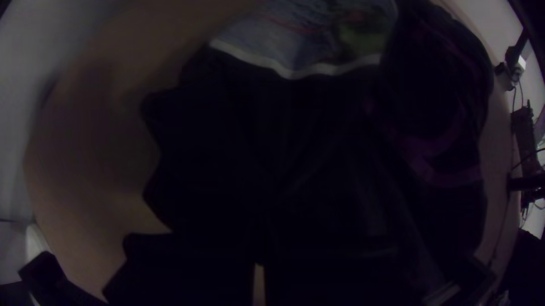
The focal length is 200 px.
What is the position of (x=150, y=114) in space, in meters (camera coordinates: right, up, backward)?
(-0.073, 0.029, -0.116)

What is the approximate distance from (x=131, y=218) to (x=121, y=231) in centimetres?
1.9

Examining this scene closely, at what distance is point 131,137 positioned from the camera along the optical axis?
142 mm

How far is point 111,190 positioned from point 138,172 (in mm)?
36

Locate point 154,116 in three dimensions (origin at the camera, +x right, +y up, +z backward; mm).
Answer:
(-69, 27, -115)

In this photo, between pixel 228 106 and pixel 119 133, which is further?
pixel 119 133

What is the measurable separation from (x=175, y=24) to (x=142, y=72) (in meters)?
0.066

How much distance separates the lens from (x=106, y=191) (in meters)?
0.135

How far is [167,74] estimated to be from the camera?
5.93 inches

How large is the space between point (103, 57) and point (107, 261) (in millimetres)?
229

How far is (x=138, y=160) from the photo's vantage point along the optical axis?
0.455ft

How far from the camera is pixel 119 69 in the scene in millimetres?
155

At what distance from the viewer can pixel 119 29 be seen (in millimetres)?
165

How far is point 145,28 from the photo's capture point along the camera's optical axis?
6.37 inches

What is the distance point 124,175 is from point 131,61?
11.9 cm

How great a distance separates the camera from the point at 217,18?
16.0 centimetres

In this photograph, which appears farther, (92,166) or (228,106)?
(92,166)

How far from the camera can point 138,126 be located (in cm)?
14.3

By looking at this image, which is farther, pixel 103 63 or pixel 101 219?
pixel 103 63

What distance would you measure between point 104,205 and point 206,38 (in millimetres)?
182

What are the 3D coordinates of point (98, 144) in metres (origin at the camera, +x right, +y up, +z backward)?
(-0.154, 0.012, -0.142)
